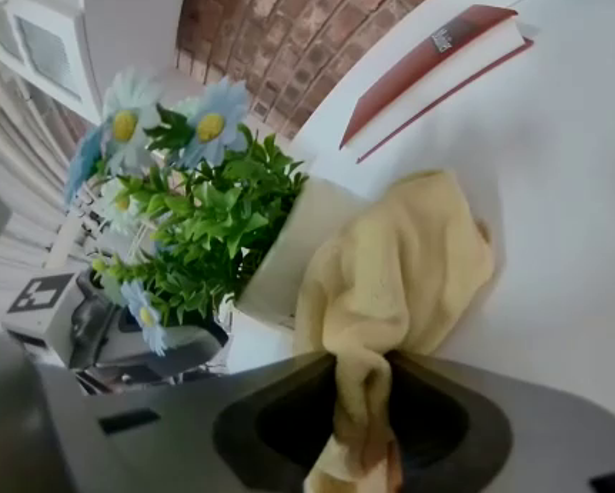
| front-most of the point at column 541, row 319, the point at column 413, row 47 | The point at column 541, row 319. |
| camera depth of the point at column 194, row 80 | 20.5 inches. |
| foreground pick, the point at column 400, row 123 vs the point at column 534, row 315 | The point at column 534, row 315. |
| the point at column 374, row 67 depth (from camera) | 13.0 inches. |
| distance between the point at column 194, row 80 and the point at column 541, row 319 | 31.8 inches. |
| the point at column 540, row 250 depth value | 2.4 inches. |
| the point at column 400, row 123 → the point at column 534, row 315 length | 9.6 inches. |
